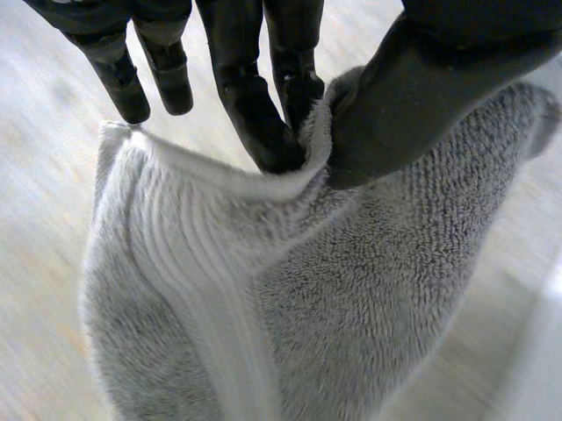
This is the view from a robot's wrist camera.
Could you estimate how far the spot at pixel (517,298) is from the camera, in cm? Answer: 63.4 cm
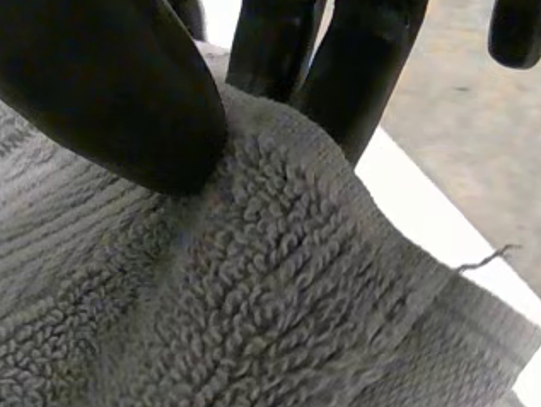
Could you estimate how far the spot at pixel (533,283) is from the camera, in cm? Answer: 68.2 cm
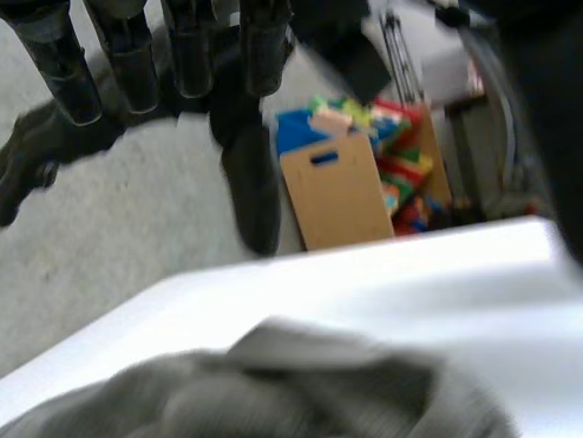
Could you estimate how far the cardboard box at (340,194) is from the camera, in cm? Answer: 156.0 cm
